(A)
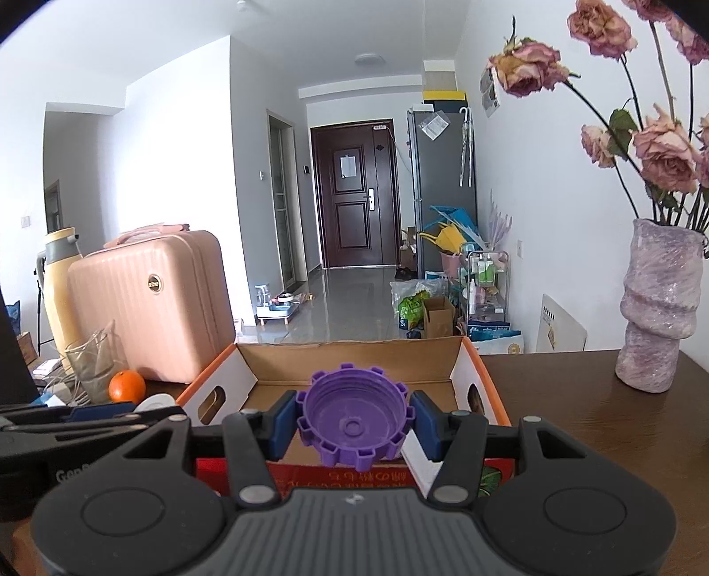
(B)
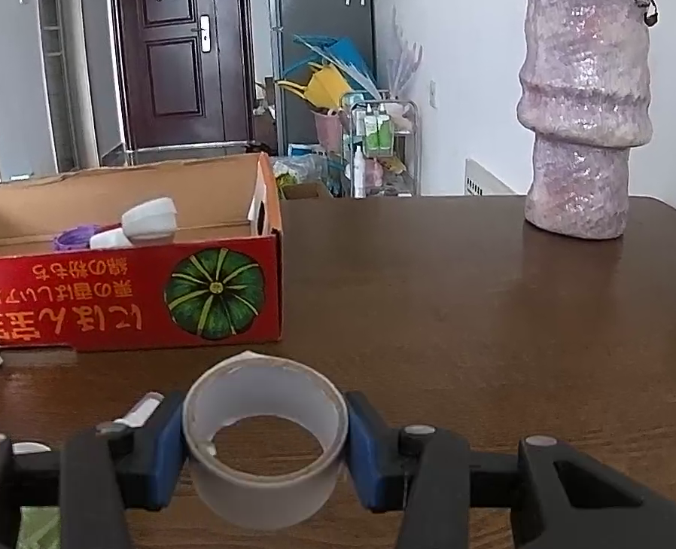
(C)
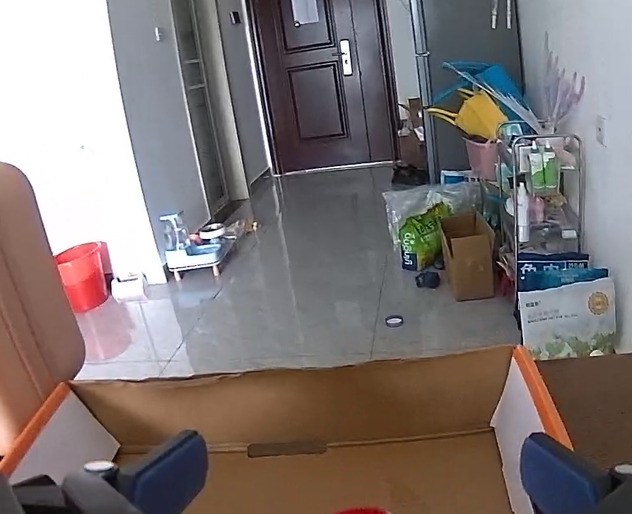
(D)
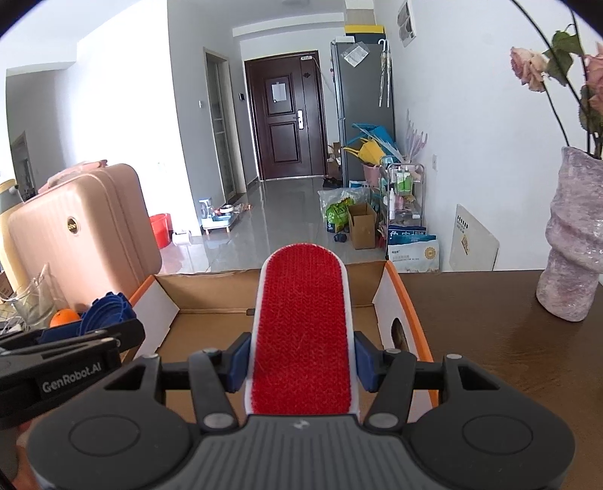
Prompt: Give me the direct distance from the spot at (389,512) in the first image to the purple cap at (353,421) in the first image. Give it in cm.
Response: 8.4 centimetres or so.

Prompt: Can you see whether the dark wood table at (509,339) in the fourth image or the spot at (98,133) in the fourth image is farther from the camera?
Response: It would be the spot at (98,133) in the fourth image.

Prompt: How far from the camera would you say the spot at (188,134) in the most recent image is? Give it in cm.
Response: 233.9 centimetres, roughly.

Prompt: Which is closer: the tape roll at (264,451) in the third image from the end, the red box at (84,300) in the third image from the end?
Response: The tape roll, I think.

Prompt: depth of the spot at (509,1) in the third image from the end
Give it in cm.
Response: Approximately 109.3 centimetres.

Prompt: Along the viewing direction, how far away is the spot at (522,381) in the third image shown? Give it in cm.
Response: Roughly 28.5 centimetres.

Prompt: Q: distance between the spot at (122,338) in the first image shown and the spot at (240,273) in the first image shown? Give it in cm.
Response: About 237.3 centimetres, straight-line.

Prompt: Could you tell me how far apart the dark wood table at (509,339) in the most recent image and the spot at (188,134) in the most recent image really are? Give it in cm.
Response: Looks like 286.2 centimetres.

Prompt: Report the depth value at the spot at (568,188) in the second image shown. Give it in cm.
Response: The depth is 49.0 centimetres.

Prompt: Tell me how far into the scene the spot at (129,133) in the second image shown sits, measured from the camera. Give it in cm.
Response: That's 451.7 centimetres.

